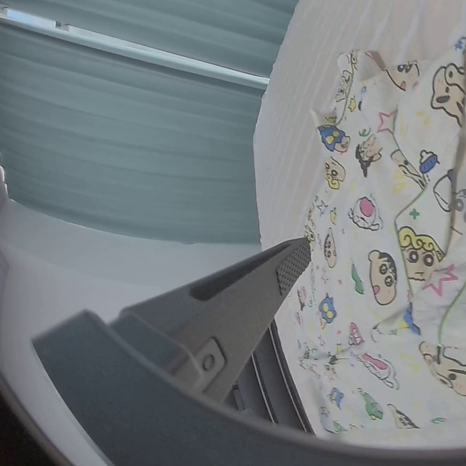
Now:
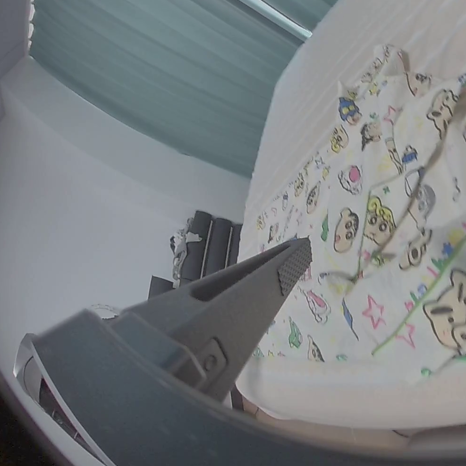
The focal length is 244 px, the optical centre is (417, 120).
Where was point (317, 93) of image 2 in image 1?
[295, 133]
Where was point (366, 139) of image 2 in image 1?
[366, 162]
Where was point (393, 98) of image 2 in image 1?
[380, 103]
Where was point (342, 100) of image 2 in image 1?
[322, 129]
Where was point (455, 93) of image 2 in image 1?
[459, 64]
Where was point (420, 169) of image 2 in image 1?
[449, 173]
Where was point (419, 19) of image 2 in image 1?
[377, 11]
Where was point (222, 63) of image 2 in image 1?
[193, 138]
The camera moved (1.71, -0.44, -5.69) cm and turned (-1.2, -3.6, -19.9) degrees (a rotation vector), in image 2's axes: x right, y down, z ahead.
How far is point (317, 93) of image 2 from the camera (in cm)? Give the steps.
Same point in image 1: (295, 133)
Lens distortion: too large to triangulate
Estimated depth ≈ 62.1 cm
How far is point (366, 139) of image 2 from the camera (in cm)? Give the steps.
Same point in image 1: (366, 162)
Lens distortion: small
Without the rotation = (366, 162) rotated by (1.2, 3.6, 19.9) degrees = (371, 139)
Disparity in x = 371 - 366 = 5 px, too small to triangulate
Estimated depth ≈ 32.6 cm
